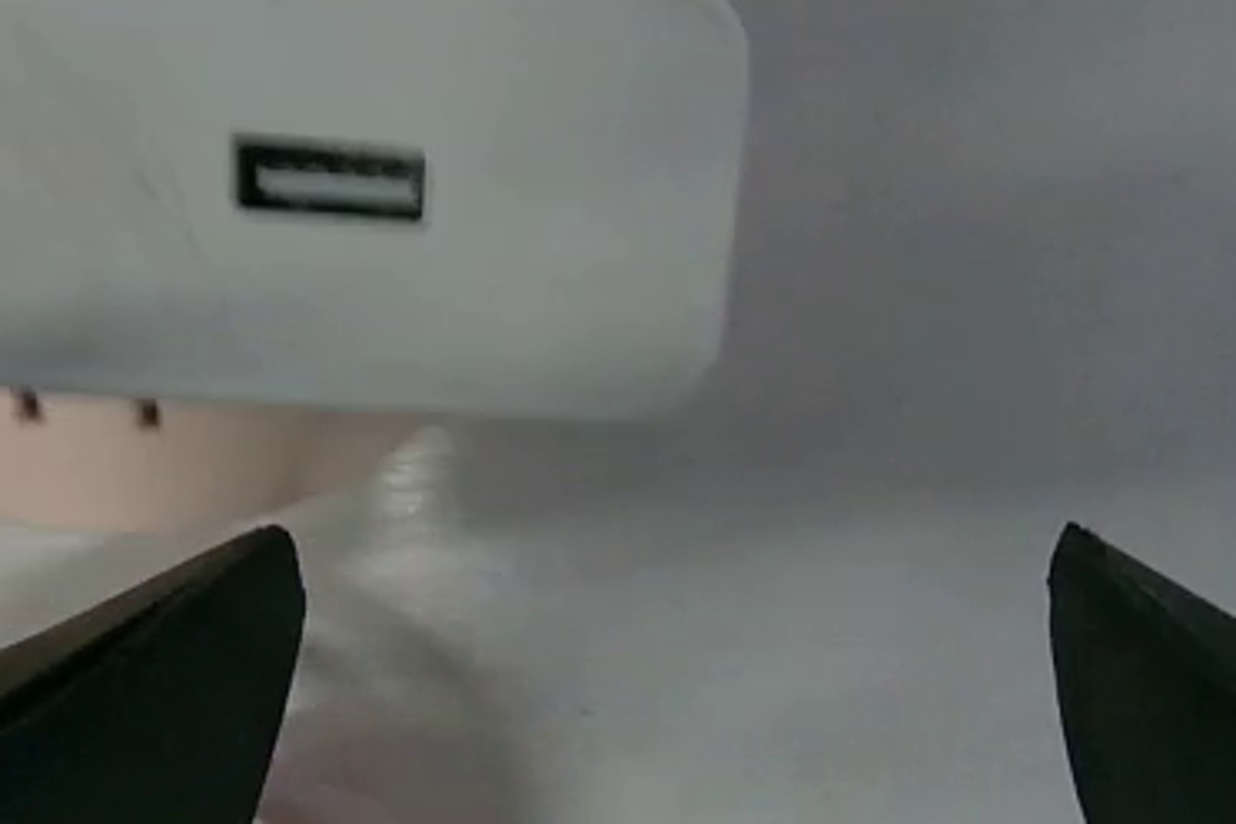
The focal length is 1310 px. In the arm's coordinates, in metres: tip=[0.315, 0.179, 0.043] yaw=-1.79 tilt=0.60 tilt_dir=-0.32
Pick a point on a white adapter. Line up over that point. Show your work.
White adapter: at (217, 161)
Where the gripper would land: (660, 469)
Offset right in the image ~ -0.032 m
Offset up in the image ~ 0.049 m
Image right, in the arm's axes = (cos(yaw), sin(yaw)) = (cos(-1.79), sin(-1.79)) = (-0.217, -0.976)
Image up, in the arm's axes = (-sin(yaw), cos(yaw)) = (0.976, -0.217)
Move = offset right * image right + offset up * image up = -0.032 * (-0.217, -0.976) + 0.049 * (0.976, -0.217) = (0.055, 0.021) m
New position = tip + move = (0.315, 0.179) + (0.055, 0.021) = (0.370, 0.200) m
Length of the move = sqrt(0.055**2 + 0.021**2) = 0.059 m
Lined up before the move (within 0.02 m)? 0.059 >= 0.02, so no
